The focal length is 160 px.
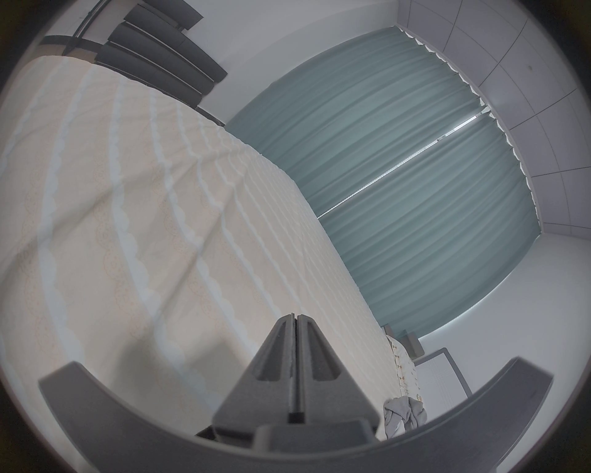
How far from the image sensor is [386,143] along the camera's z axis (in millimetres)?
1187

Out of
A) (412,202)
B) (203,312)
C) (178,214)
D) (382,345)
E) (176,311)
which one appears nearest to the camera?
(176,311)

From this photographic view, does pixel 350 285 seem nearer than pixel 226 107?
Yes

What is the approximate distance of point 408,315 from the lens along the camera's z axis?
51.69 inches

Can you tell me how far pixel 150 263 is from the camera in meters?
0.115

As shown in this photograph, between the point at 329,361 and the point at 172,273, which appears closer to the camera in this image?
the point at 329,361

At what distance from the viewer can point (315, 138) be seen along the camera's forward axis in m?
1.367

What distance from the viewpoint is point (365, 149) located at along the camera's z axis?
4.113 ft

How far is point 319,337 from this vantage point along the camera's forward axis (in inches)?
2.82

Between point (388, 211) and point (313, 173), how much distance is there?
2.499 feet

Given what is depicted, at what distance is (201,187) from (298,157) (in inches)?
54.96

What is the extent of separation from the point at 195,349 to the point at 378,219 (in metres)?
1.479

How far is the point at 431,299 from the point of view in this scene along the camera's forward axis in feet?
3.991

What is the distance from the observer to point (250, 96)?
1.449 metres

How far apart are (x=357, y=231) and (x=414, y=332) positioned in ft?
4.282

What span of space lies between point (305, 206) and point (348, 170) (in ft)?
2.122

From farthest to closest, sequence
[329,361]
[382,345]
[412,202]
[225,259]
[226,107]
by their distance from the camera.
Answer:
[226,107]
[412,202]
[382,345]
[225,259]
[329,361]

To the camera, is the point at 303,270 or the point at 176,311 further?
the point at 303,270

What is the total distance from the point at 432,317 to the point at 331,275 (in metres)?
1.563

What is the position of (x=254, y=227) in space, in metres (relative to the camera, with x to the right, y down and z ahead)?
(-0.083, -0.019, 0.320)

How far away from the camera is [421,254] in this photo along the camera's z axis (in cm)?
121.7

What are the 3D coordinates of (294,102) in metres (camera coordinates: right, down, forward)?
(-0.009, -1.397, 1.361)

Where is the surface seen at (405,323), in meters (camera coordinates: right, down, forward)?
(1.154, 0.910, 1.331)
